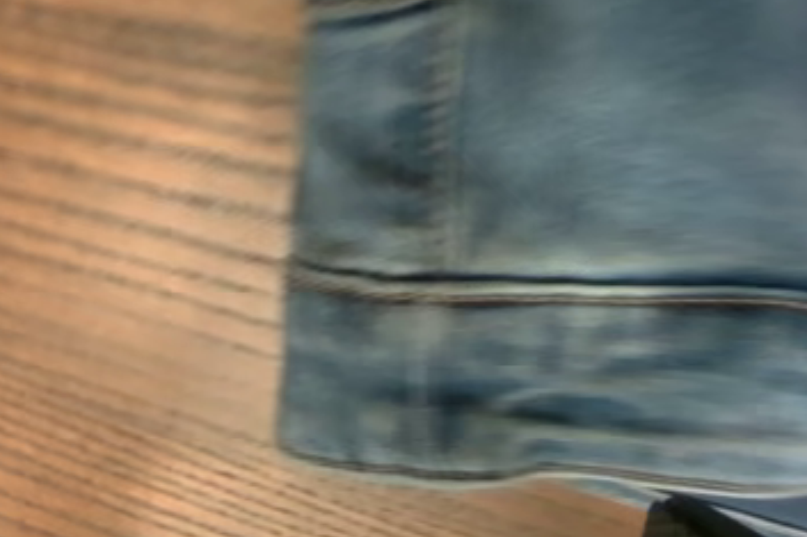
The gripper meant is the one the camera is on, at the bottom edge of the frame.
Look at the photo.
Q: Teleop check: in the wrist view, should I jog up or down to line up with the denim at (670,268), and how far?
A: up: 0.6 inches
Q: Would a move to the left bring the gripper in line with the denim at (670,268)?
A: no
Q: Along the gripper's pointing direction, how far is the fingertip plane from the denim at (670,268)?
A: 1.9 inches
